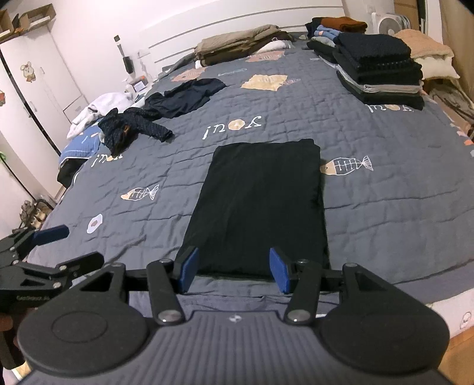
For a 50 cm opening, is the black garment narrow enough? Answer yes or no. Yes.
